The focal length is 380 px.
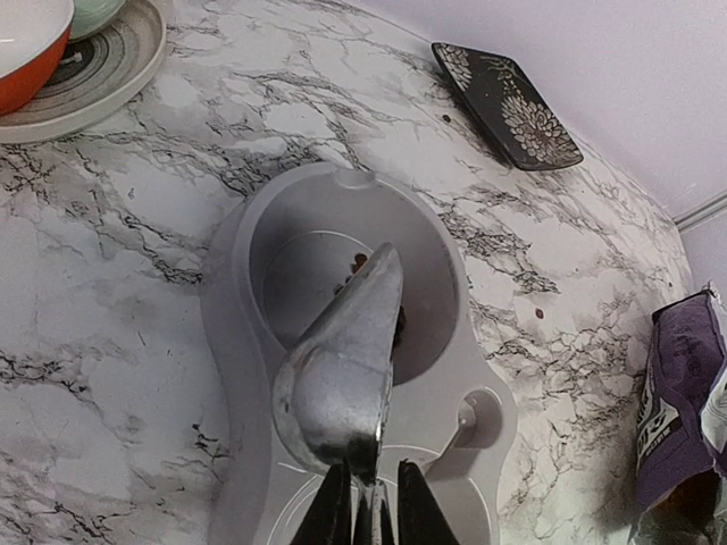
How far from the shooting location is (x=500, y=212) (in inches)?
13.99

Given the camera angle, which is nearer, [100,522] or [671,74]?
[100,522]

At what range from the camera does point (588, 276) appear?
1.294 feet

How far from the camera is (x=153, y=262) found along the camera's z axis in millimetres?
198

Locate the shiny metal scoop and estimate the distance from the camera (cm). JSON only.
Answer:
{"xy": [341, 363], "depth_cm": 10.5}

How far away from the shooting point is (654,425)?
0.947 ft

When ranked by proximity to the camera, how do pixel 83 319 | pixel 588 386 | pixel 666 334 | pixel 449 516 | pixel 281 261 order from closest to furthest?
pixel 83 319
pixel 449 516
pixel 281 261
pixel 588 386
pixel 666 334

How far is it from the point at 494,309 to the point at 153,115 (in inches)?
11.98

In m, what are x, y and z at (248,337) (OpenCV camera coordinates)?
(-0.054, 0.026, 0.163)

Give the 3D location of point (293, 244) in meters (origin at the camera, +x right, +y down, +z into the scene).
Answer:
(-0.049, -0.022, 0.238)

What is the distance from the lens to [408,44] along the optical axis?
1.348ft

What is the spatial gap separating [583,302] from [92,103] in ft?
1.545

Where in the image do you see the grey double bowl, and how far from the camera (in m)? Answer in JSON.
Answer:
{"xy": [471, 363], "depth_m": 0.206}

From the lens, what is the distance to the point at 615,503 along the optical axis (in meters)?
0.291

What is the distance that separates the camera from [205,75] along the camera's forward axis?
0.261 m

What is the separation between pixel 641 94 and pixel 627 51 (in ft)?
0.307

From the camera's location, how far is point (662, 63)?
0.413 meters

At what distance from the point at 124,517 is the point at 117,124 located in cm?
24.7

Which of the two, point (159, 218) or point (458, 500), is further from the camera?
point (159, 218)
